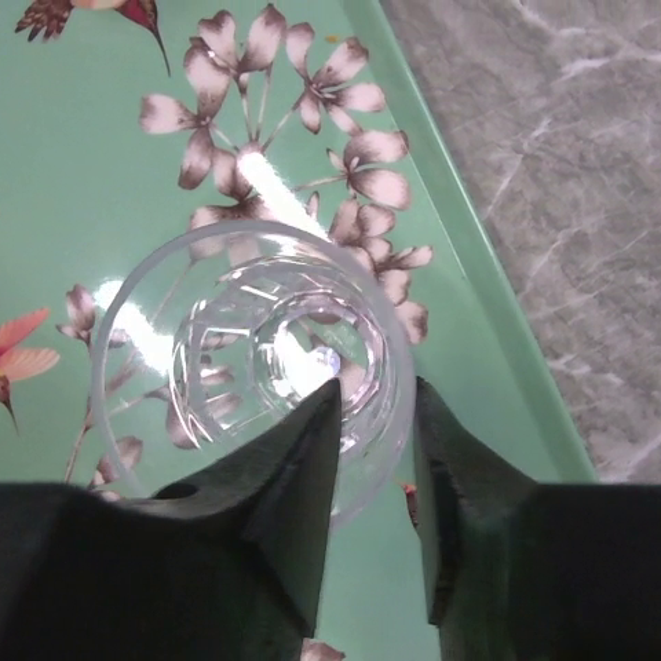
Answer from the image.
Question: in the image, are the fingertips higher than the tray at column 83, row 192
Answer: no

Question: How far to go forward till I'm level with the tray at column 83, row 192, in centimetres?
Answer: around 10.7 centimetres

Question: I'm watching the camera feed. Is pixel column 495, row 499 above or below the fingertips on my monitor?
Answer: below

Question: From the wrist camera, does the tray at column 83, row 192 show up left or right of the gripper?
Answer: left

